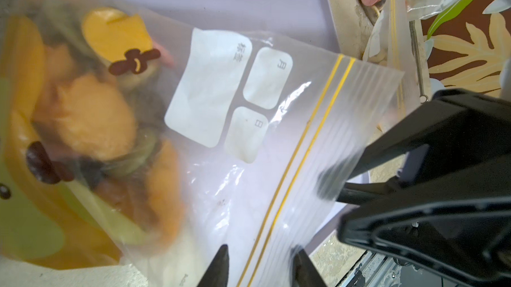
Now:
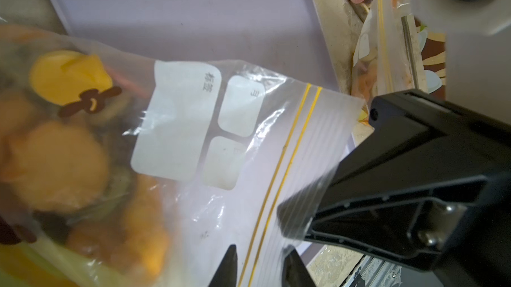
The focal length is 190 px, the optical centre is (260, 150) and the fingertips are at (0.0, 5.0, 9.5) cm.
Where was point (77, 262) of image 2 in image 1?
[105, 209]
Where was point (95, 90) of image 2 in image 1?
[138, 50]
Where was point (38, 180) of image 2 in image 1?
[80, 123]
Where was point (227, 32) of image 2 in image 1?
[245, 20]
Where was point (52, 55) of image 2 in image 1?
[99, 10]
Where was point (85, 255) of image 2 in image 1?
[112, 204]
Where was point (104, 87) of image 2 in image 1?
[145, 49]
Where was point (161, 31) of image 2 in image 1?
[186, 13]
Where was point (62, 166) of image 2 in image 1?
[101, 116]
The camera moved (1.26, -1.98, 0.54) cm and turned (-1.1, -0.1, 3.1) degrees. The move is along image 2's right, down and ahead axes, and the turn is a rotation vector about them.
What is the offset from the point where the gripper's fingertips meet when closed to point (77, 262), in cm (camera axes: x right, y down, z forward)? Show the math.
Match in image 1: (105, 209)
Lens distortion: small
Corrected for the turn = (105, 209) rotated by (1.1, 0.1, -3.1) degrees = (110, 213)
Parallax in y = 213 - 262 = -49 px
Pixels from centre = 213 - 150 = 63 px
Depth = (focal length × move down - pixels from centre × move ahead) / parallax = (190 × (-1.98) - 63 × 0.54) / (-49) = (-376.2 - 34.02) / (-49) = -410.22 / (-49) = 8.4 cm
Right of the camera ≈ -8.1 cm
Down from the camera ≈ 4.7 cm
Offset = (right, down, depth) - fingertips = (-8.1, 4.7, 8.4) - (0.0, 5.0, 9.5) = (-8.1, -0.3, -1.1) cm
Would the fingertips close on that exact spot? no
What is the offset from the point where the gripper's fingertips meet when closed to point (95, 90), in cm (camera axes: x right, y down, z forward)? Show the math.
Match in image 1: (138, 50)
Lens distortion: small
Corrected for the turn = (138, 50) rotated by (1.1, 0.1, -3.1) degrees = (132, 52)
Parallax in y = 52 - 90 = -38 px
Pixels from centre = 52 - 150 = -98 px
Depth = (focal length × move down - pixels from centre × move ahead) / parallax = (190 × (-1.98) - (-98) × 0.54) / (-38) = (-376.2 - (-52.92)) / (-38) = -323.28 / (-38) = 8.5 cm
Right of the camera ≈ -7.4 cm
Down from the camera ≈ -2.5 cm
Offset = (right, down, depth) - fingertips = (-7.4, -2.5, 8.5) - (0.0, 5.0, 9.5) = (-7.4, -7.5, -1.0) cm
Would the fingertips close on that exact spot? no
